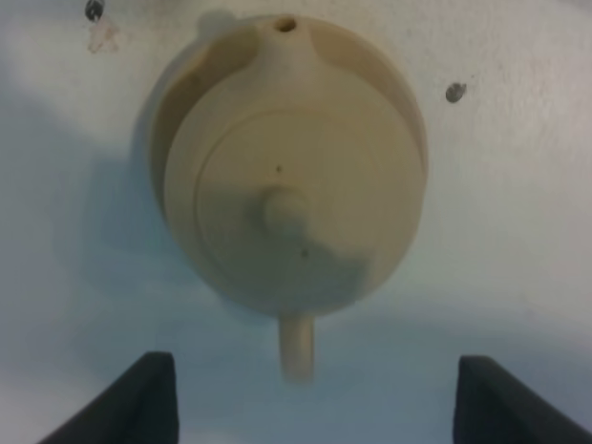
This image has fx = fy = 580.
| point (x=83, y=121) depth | 23.1 centimetres |
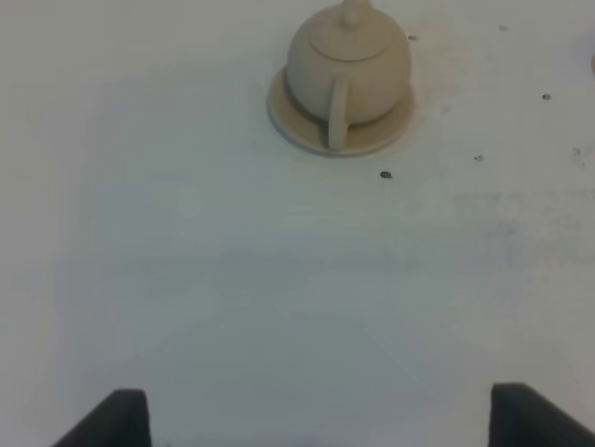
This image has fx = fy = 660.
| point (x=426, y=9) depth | 56.4 centimetres |
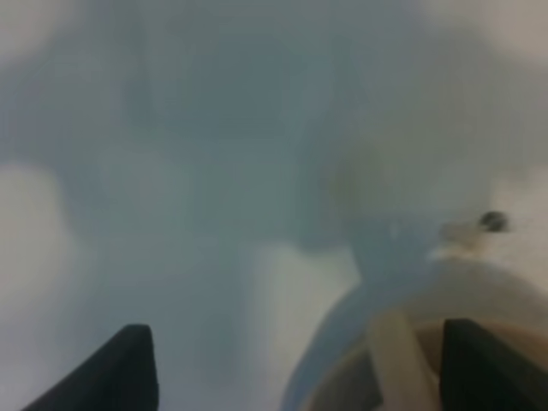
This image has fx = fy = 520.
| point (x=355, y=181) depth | 14.9 centimetres |
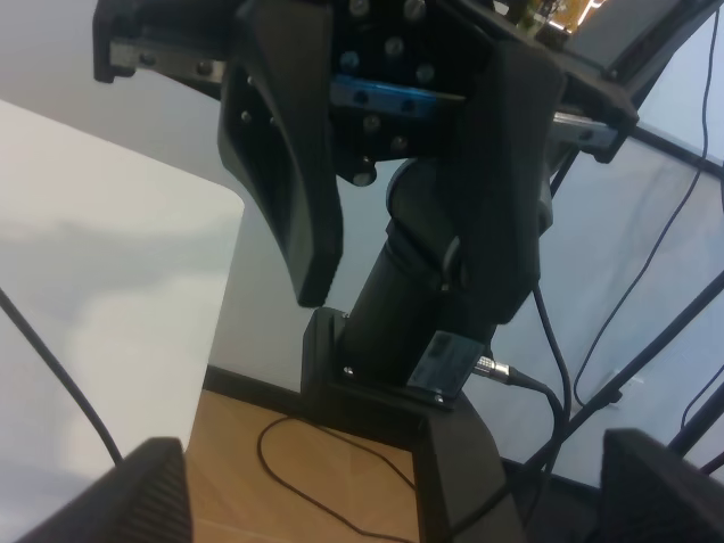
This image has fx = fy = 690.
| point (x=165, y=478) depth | 10.0 centimetres |
